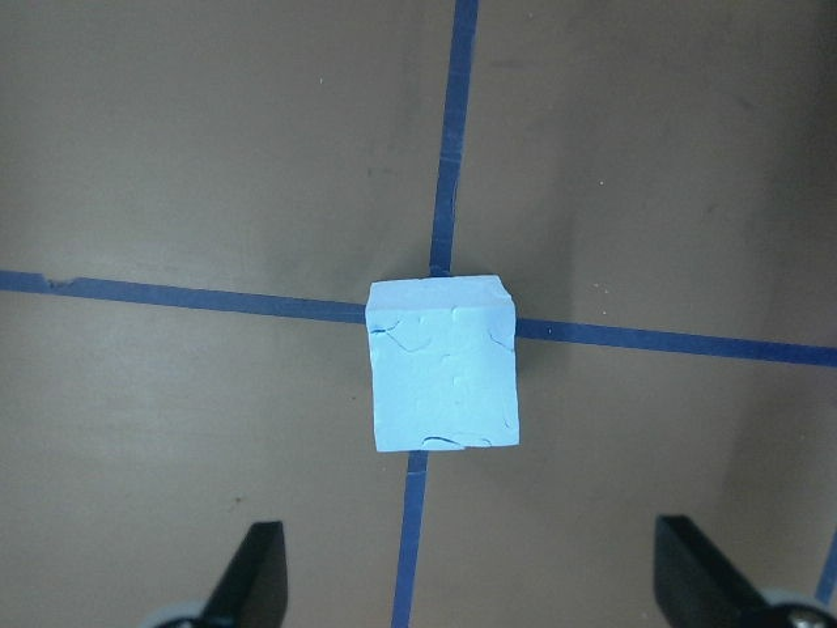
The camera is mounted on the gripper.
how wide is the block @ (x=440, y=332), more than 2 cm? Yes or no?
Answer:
yes
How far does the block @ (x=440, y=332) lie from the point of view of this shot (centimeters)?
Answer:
23.8 cm
